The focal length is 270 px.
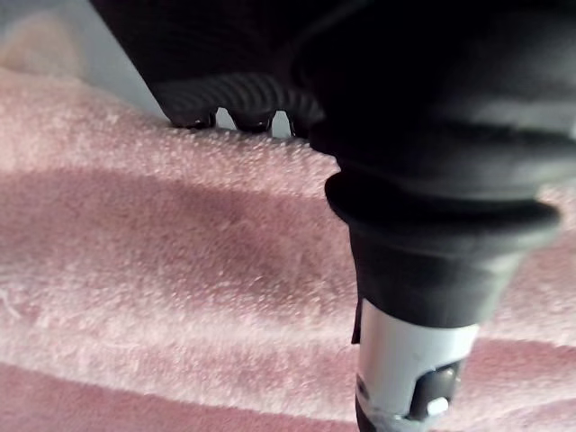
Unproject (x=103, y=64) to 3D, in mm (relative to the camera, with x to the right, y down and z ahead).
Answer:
(-91, -77, 130)

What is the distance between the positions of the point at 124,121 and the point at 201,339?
93 millimetres

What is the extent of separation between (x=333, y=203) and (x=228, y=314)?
6.4 cm

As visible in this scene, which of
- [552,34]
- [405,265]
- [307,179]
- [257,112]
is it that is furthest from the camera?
[307,179]

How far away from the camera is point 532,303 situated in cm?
12.5

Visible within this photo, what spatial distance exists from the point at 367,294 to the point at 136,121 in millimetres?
110

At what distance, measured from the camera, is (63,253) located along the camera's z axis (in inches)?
4.29

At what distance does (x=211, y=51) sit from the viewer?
0.212ft

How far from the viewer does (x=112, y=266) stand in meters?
0.106

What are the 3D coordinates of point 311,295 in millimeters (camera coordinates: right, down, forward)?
(7, 28, 109)

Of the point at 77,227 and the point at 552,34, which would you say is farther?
the point at 77,227

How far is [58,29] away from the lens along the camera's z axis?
13.6cm

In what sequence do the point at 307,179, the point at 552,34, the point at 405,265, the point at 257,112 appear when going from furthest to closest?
the point at 307,179
the point at 257,112
the point at 405,265
the point at 552,34

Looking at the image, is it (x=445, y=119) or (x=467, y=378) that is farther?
(x=467, y=378)

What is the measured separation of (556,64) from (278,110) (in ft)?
0.200

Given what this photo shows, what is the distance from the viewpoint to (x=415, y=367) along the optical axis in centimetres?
7.4

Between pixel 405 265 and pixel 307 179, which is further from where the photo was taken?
pixel 307 179

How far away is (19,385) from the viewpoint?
4.35 inches

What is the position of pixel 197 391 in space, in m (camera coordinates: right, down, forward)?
(-0.039, 0.067, 0.111)

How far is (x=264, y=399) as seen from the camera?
0.113 meters

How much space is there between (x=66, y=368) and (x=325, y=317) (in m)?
0.107

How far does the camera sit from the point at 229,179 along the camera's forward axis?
0.106m

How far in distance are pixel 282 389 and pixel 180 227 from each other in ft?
0.254
